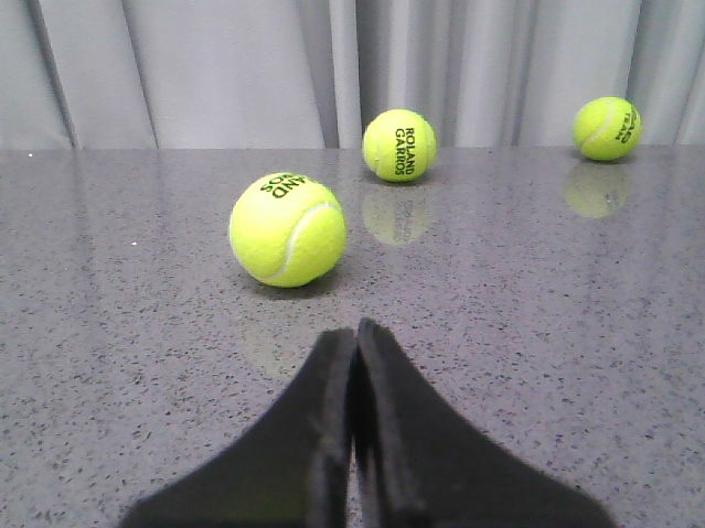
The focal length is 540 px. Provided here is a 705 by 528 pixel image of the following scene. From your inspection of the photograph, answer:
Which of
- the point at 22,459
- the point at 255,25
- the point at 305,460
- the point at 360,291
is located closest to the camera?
the point at 305,460

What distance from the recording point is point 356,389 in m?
0.11

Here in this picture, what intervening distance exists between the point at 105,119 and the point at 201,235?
30.8cm

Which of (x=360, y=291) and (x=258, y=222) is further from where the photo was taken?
(x=360, y=291)

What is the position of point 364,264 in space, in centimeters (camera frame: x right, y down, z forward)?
(0.8, 0.0, 35.2)

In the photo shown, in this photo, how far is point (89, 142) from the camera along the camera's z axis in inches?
24.49

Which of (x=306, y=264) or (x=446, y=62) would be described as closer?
(x=306, y=264)

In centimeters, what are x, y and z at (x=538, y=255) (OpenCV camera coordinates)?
(12.5, -0.6, 36.4)

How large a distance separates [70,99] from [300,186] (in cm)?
43.6

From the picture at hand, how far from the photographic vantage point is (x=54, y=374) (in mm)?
253

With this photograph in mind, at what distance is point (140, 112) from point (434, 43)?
0.34 meters

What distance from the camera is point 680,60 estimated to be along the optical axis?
604 millimetres

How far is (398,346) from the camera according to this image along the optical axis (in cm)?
10.8

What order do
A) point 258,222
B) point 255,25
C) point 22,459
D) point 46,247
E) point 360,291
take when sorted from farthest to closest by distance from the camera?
point 255,25 → point 46,247 → point 360,291 → point 258,222 → point 22,459

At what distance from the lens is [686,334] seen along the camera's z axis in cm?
27.8

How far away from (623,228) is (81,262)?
0.38 m

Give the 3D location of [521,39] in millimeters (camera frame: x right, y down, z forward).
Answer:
(188, -251, 596)

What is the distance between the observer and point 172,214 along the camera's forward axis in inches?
17.19

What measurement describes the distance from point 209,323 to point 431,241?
170mm

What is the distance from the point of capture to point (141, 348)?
0.27m

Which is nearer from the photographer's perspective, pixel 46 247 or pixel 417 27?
pixel 46 247

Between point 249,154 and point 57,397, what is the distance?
0.41 meters

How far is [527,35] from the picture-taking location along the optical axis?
23.57 inches
